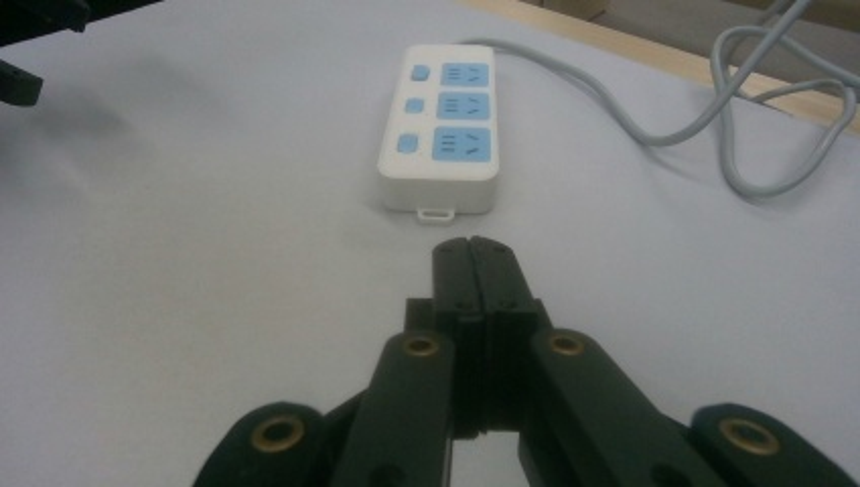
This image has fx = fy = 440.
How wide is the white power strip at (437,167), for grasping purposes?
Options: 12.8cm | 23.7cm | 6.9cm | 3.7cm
6.9cm

